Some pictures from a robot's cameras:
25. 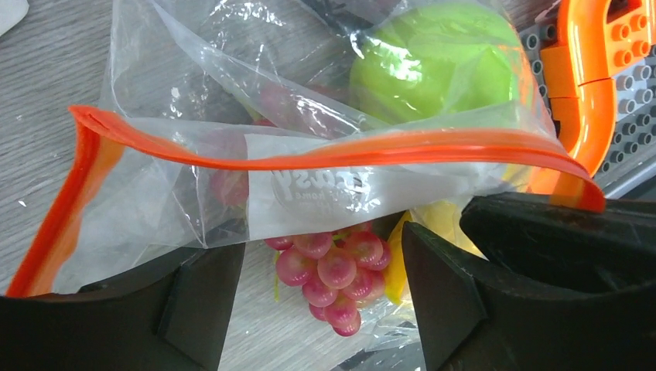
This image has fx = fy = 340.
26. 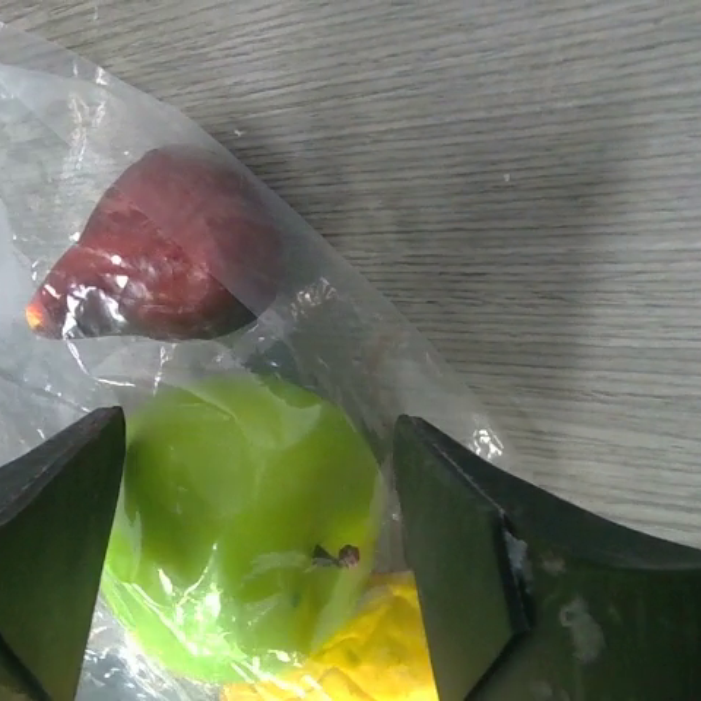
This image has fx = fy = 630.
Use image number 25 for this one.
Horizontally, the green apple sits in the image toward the right.
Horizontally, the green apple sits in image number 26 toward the left.
